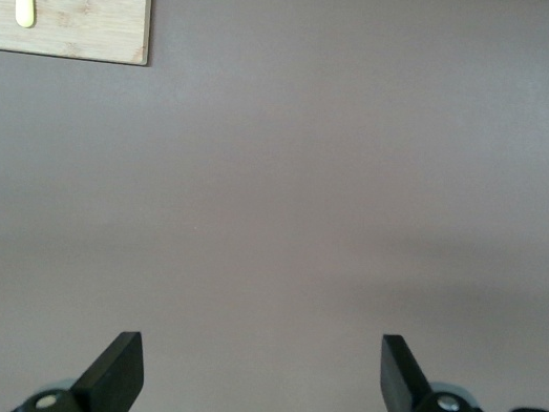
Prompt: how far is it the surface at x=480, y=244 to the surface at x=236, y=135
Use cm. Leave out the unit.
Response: 37.8

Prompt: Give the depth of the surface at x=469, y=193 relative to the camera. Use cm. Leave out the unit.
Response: 55.4

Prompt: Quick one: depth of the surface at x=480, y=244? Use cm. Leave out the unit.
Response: 56.6

